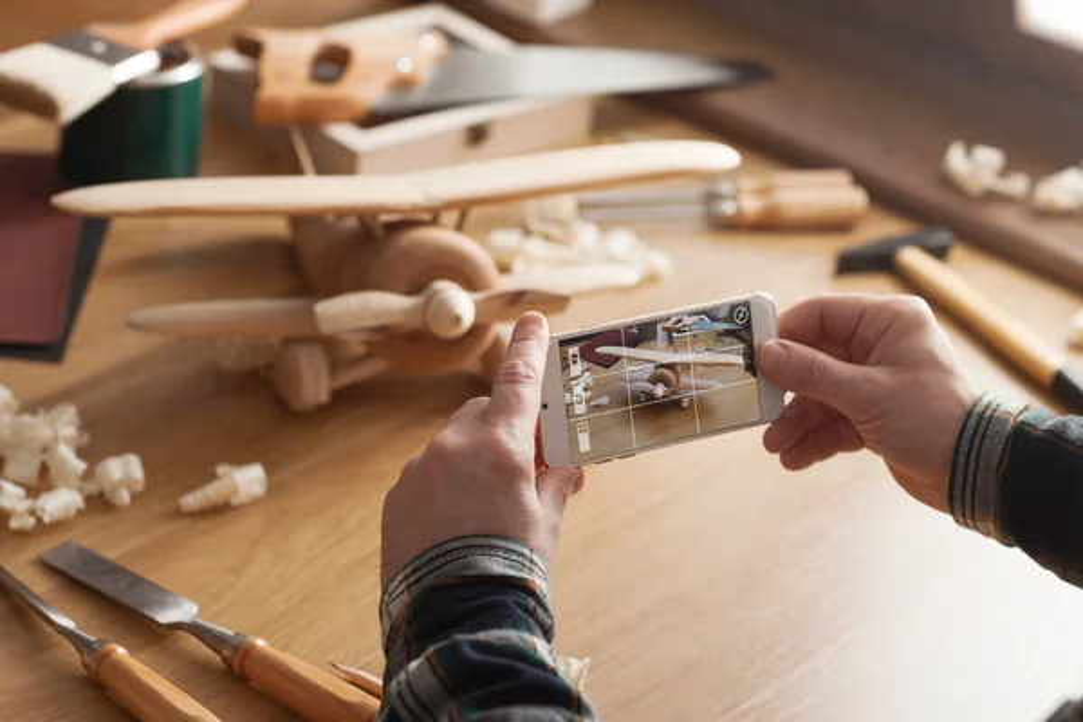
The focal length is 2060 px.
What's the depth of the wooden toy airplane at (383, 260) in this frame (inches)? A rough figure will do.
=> 51 inches
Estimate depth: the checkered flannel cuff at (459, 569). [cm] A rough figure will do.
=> 106 centimeters
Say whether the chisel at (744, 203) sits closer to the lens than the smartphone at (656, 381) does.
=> No
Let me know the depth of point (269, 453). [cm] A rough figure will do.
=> 130 centimeters
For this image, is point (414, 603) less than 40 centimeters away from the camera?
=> No
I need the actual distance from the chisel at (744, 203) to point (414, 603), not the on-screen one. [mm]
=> 575 millimeters
